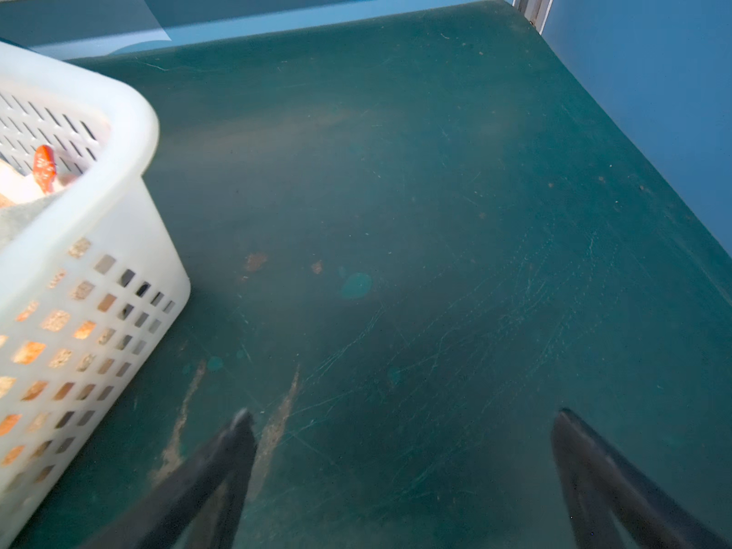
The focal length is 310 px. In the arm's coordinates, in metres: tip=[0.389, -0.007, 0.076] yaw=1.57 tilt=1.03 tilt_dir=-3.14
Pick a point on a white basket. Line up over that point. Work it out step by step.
White basket: at (137, 142)
Going straight down, the gripper lands at: (395, 440)
Offset right in the image ≈ -0.085 m
Offset up in the image ≈ 0.079 m
Image right, in the arm's axes = (cos(yaw), sin(yaw)) = (cos(1.57), sin(1.57)) = (0.001, 1.000)
Image up, in the arm's axes = (-sin(yaw), cos(yaw)) = (-1.000, 0.001)
Move = offset right × image right + offset up × image up = -0.085 × (0.001, 1.000) + 0.079 × (-1.000, 0.001) = (-0.079, -0.085) m
Goal = tip + move = (0.389, -0.007) + (-0.079, -0.085) = (0.310, -0.092) m
Distance to move = √((-0.079)² + (-0.085)²) = 0.116 m
Lined up before the move (within 0.02 m)? 0.116 ≥ 0.02, so no
